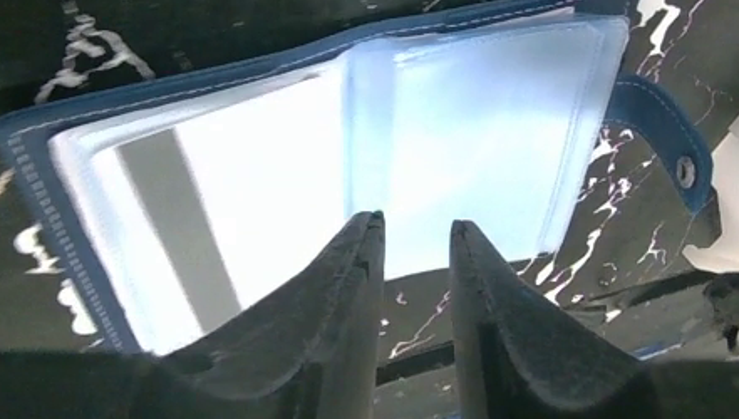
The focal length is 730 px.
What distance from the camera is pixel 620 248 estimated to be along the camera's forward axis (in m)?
0.32

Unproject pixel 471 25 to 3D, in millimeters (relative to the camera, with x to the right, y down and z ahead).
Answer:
(25, -45, 175)

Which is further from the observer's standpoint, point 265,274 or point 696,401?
point 265,274

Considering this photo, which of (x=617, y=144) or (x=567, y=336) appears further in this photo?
(x=617, y=144)

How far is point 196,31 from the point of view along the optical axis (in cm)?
15.5

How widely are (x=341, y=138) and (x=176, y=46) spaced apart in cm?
4.7

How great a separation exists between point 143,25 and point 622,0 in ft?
0.40

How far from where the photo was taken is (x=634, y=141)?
255 millimetres

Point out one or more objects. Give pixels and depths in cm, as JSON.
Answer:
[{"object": "holder", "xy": [397, 155], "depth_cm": 19.5}]

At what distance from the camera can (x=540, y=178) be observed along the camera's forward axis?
219 mm

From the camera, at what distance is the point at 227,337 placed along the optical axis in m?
0.09

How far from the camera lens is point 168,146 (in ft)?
0.55

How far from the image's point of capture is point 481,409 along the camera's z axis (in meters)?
0.09

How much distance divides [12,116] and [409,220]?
0.11 m

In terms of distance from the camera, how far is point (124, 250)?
0.615 ft

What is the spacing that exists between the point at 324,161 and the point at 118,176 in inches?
1.95

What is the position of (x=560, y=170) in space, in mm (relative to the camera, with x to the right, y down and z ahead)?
(59, -12, 220)

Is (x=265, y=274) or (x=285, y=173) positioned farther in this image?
(x=265, y=274)
